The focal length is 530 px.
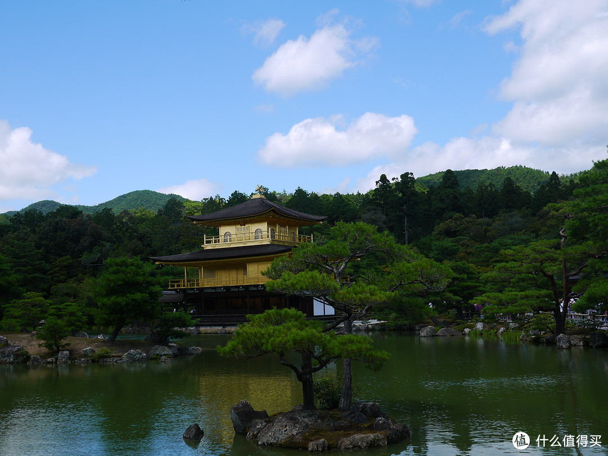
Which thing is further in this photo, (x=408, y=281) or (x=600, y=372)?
(x=600, y=372)

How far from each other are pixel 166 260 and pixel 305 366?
29.6 metres

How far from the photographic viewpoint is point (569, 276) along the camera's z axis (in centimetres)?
2208

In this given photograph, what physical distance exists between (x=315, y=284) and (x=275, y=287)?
90 centimetres

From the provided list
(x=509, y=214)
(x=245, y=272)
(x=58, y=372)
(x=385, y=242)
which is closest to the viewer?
(x=385, y=242)

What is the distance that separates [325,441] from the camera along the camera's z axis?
9086 millimetres

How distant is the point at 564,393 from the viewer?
42.4 feet

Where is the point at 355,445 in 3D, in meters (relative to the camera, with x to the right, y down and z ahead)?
(0.88, 3.71, 9.02)

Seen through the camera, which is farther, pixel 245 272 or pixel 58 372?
pixel 245 272

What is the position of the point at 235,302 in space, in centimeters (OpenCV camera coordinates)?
(-495, 539, 3825)

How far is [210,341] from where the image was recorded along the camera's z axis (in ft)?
102

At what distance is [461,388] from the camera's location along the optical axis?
46.8 feet

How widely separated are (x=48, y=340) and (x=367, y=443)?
17878 millimetres

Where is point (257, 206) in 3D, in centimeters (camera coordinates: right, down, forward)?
(-339, -158, 3862)

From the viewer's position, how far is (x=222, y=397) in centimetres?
1388

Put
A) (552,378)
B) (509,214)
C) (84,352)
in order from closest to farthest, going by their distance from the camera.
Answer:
(552,378) → (84,352) → (509,214)

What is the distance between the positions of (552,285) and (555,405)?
12.7 m

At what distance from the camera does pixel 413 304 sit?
39.4 feet

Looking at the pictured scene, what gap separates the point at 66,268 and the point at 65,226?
7.50 metres

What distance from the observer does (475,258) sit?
43.0 meters

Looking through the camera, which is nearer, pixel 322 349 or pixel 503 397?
pixel 322 349

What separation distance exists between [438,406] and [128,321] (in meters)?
15.8

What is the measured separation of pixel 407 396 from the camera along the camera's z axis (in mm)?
13398
